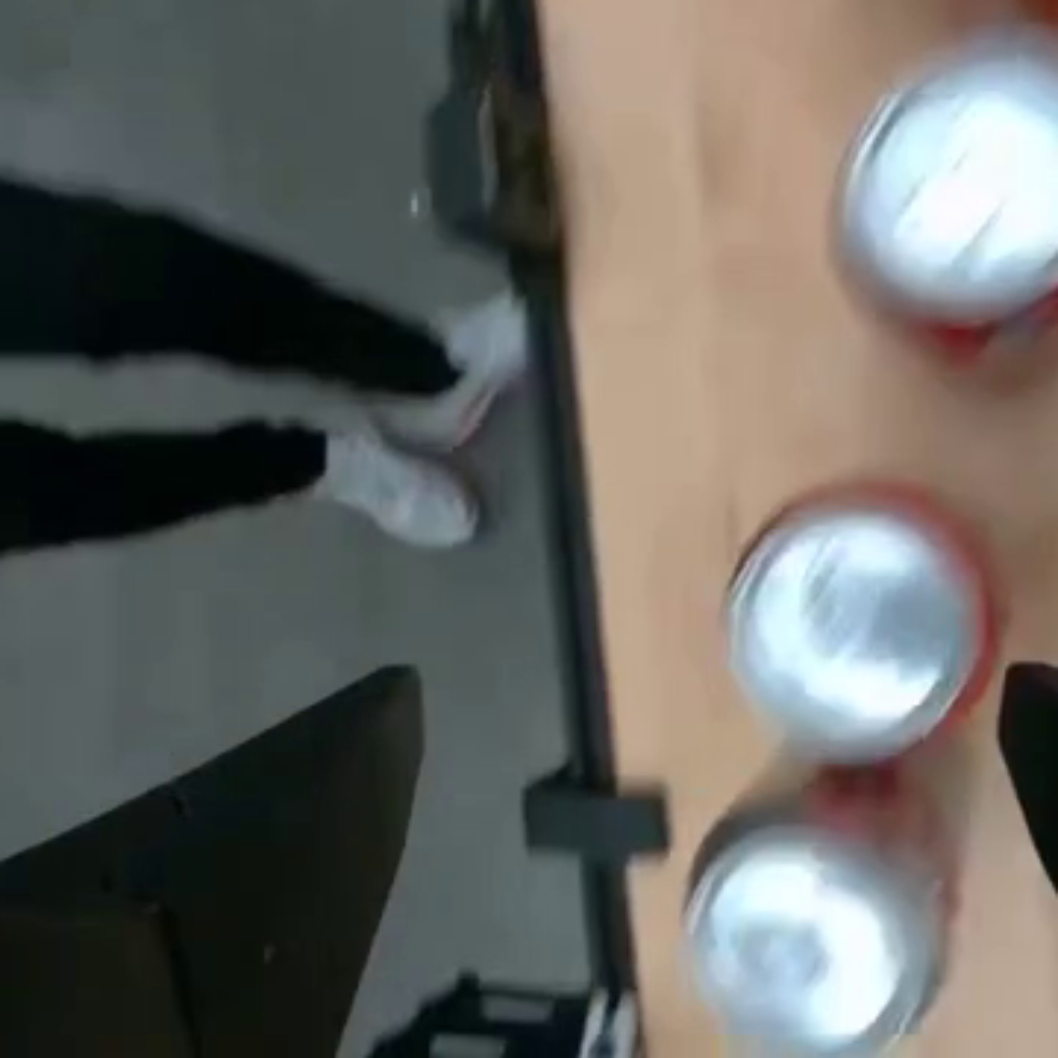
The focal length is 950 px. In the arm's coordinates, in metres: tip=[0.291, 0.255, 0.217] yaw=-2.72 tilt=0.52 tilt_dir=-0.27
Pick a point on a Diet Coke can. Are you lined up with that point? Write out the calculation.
Diet Coke can: at (865, 618)
Where the gripper would land: (876, 606)
Gap right in the picture ≈ -0.002 m
Gap up in the picture ≈ -0.002 m
Picture right, in the arm's axes = (cos(yaw), sin(yaw)) = (cos(-2.72), sin(-2.72)) = (-0.912, -0.409)
Picture up, in the arm's axes = (-sin(yaw), cos(yaw)) = (0.409, -0.912)
Move = gap right × picture right + gap up × picture up = -0.002 × (-0.912, -0.409) + (-0.002) × (0.409, -0.912) = (0.001, 0.003) m
Target = tip + move = (0.291, 0.255) + (0.001, 0.003) = (0.292, 0.258) m
Length of the move = √(0.001² + 0.003²) = 0.003 m
Lined up (within 0.02 m)? 0.003 < 0.02, so yes
